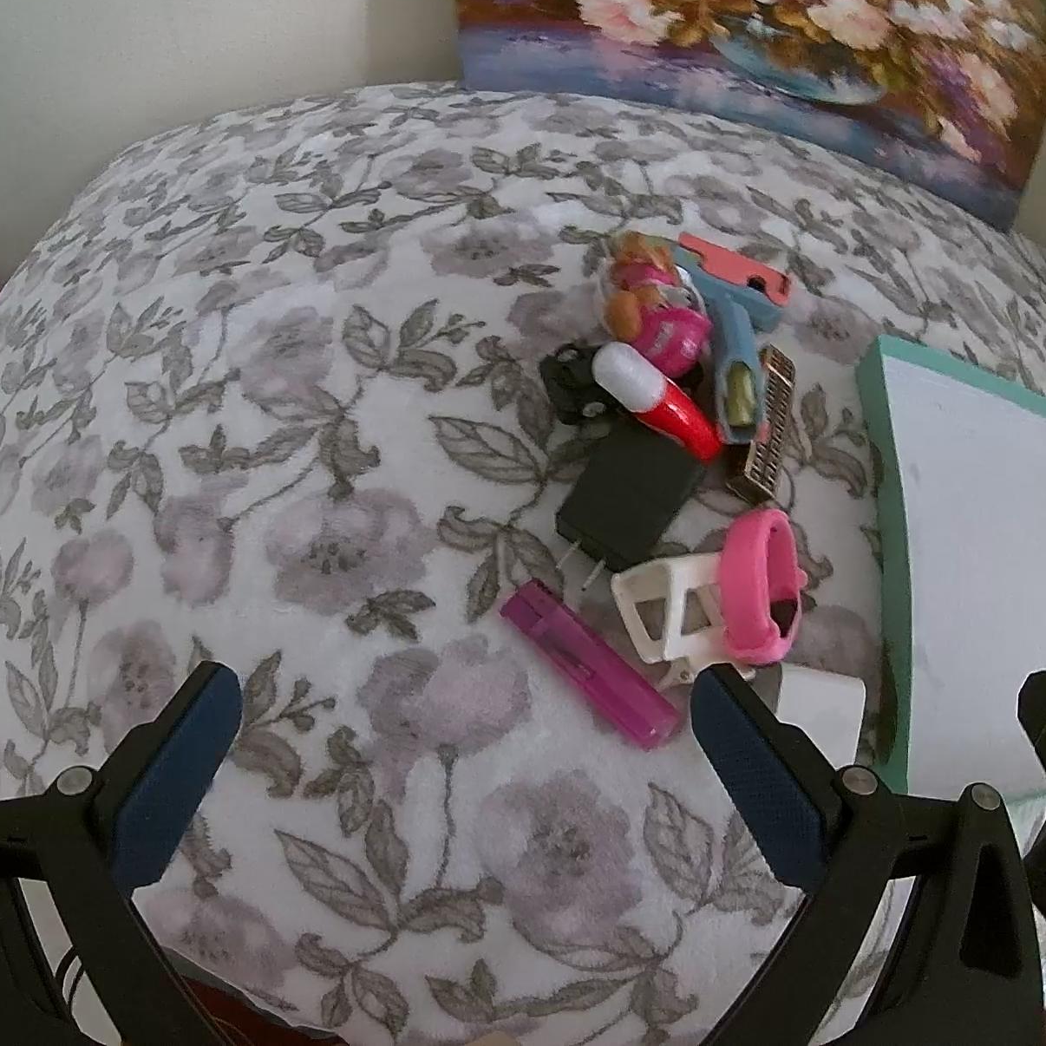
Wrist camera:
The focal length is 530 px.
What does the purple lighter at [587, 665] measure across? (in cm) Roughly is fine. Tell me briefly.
The estimated width of the purple lighter at [587, 665] is 2 centimeters.
